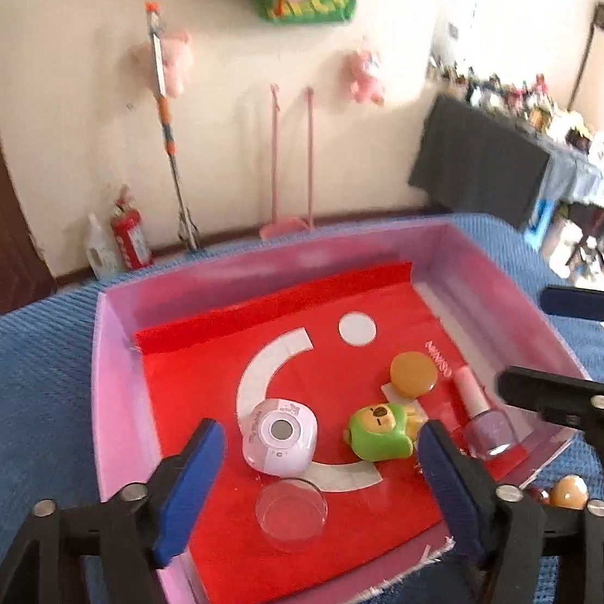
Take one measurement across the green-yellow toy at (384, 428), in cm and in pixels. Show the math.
True size ≈ 3.7 cm
Edge pixels: (381, 403), (388, 459)
Size in the image = √((388 - 381)² + (459 - 403)²) = 56 px
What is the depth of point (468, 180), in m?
1.23
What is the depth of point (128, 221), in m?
1.06
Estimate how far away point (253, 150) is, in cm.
115.8
